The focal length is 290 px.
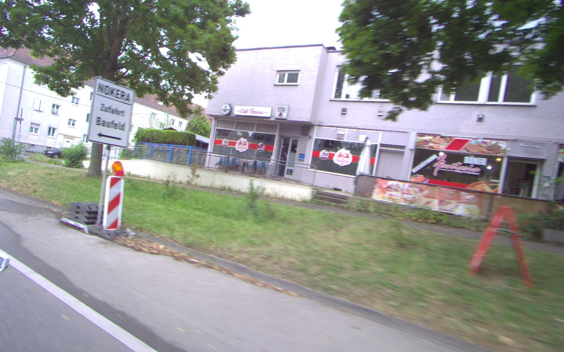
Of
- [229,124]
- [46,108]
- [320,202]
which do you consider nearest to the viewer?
[320,202]

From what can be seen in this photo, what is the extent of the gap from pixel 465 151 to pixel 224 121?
13.4 meters

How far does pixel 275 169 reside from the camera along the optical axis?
1699 centimetres

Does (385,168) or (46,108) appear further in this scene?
(46,108)

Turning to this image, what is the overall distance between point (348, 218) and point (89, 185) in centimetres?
865

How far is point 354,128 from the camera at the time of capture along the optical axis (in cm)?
1473

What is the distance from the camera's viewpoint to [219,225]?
20.6ft

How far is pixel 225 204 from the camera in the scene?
7609 mm

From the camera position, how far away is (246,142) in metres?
17.8

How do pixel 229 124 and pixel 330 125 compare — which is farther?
pixel 229 124

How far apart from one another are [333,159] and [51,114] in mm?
39794

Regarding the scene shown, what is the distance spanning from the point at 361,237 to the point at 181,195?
18.2 feet

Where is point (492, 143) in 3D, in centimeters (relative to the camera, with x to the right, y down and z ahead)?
(860, -128, 1194)

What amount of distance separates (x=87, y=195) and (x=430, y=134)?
13340 millimetres

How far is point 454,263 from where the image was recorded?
15.9 feet

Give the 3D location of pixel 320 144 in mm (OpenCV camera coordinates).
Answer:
(2164, -1686, 16420)

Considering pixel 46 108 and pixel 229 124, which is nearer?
pixel 229 124

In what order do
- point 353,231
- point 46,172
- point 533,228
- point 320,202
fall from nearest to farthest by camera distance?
point 353,231 < point 533,228 < point 320,202 < point 46,172

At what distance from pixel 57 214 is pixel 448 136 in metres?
14.0

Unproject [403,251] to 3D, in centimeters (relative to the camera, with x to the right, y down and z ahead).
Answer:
(223, 134, 533)

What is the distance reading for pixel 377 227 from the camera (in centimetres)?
671

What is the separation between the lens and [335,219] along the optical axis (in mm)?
7181

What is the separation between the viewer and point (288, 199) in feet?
39.7
